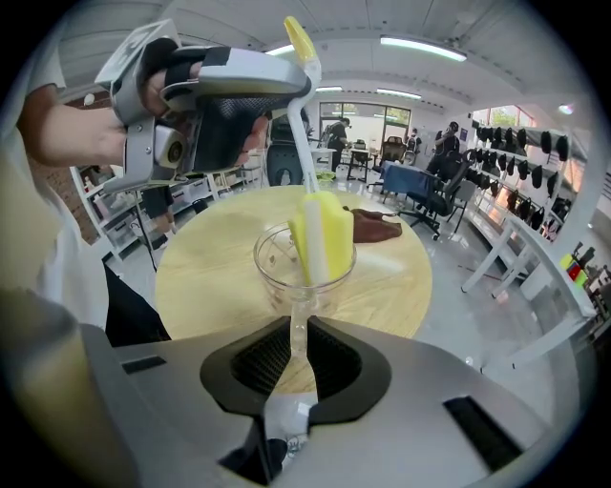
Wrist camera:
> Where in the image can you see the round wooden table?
(373,281)
